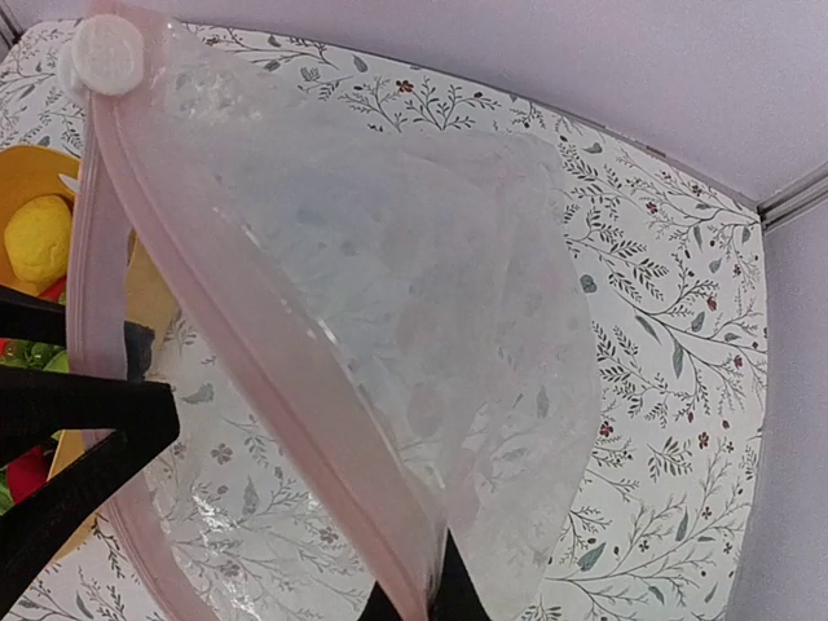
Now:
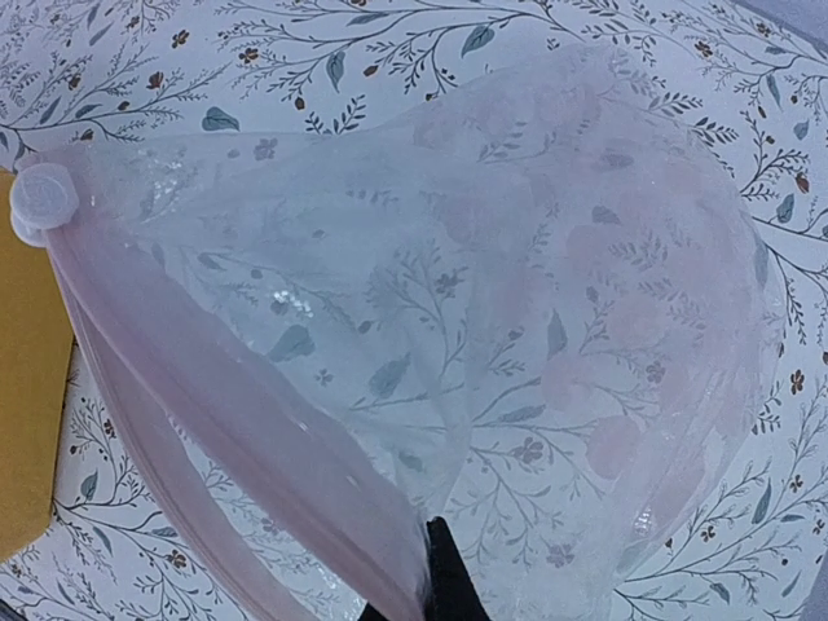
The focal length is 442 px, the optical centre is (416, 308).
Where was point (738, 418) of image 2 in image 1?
[661, 463]
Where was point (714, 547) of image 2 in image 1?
[649, 557]
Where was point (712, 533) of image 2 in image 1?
[646, 546]
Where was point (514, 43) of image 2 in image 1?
[526, 197]
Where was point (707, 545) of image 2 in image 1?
[643, 554]
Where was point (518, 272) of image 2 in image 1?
[520, 357]
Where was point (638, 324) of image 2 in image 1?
[594, 396]
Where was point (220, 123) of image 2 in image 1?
[311, 218]
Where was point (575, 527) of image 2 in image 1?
[551, 535]
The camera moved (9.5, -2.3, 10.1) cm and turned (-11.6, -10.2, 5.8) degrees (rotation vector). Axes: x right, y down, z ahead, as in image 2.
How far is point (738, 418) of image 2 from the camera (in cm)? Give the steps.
In image 1: (661, 463)
Lens distortion: too large to triangulate
Estimated depth ≈ 23.2 cm
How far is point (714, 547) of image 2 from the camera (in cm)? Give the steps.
In image 1: (649, 557)
Lens distortion: too large to triangulate
Estimated depth ≈ 22.6 cm
